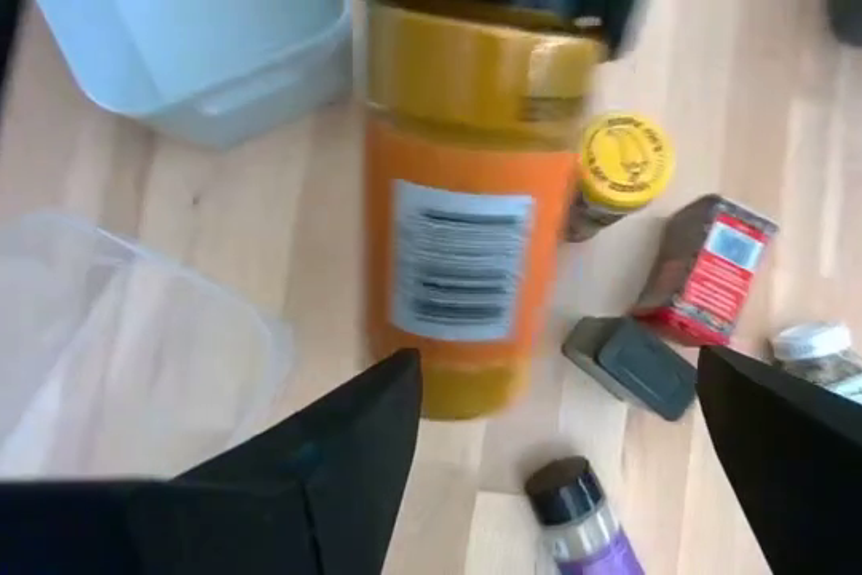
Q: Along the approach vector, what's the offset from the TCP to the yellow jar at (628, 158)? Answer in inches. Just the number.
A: 6.3
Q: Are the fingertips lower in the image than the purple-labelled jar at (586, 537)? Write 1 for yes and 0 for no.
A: 0
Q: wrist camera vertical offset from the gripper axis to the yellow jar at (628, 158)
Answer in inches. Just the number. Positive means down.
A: -1.0
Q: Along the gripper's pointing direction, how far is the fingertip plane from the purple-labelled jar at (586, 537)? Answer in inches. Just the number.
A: 5.2
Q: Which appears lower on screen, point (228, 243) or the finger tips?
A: the finger tips
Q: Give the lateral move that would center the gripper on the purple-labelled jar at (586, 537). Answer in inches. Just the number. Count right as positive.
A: 1.5
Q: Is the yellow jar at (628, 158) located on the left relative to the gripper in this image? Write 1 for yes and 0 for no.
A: 0
